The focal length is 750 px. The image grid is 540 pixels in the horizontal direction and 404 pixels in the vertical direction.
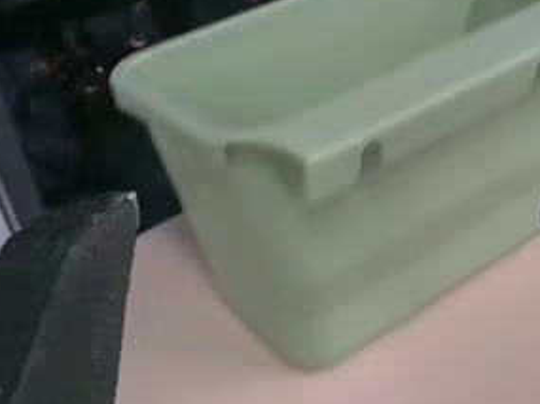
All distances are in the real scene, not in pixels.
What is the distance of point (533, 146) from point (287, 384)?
0.159 metres

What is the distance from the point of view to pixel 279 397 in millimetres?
353

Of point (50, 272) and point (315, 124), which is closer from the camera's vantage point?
point (50, 272)

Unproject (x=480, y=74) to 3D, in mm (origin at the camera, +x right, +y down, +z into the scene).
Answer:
(80, -49, 283)

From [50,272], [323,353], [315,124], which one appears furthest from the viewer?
[323,353]

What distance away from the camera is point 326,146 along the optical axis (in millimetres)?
259

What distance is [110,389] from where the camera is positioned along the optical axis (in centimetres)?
8.7

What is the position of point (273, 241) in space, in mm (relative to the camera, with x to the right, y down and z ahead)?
(2, 16, 313)

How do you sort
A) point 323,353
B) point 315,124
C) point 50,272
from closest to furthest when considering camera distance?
point 50,272 < point 315,124 < point 323,353

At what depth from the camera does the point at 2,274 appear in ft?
0.245

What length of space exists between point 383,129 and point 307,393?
14.4 centimetres

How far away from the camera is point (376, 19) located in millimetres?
417

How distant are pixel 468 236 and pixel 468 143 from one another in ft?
0.207

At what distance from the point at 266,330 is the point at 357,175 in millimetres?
132

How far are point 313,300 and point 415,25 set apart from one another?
0.632ft

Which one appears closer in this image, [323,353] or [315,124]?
[315,124]

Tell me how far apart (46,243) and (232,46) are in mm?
312

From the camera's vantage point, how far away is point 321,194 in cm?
26.6

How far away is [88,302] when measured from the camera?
8.0 cm

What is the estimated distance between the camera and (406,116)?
0.885 ft

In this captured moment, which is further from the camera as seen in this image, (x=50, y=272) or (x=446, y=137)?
(x=446, y=137)

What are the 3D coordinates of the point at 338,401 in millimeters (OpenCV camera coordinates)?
(31, 90, 343)

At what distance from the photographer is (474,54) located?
29.8 cm
